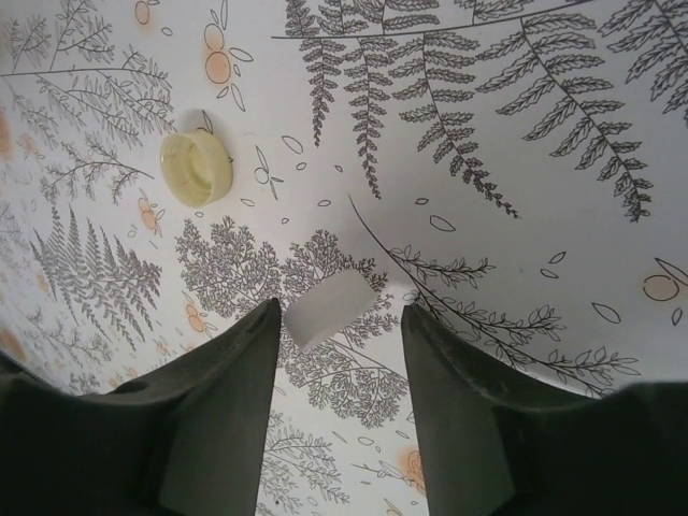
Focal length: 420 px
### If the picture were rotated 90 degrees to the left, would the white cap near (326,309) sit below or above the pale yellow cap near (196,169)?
Above.

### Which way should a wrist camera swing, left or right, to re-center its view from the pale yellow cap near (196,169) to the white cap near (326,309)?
Right.

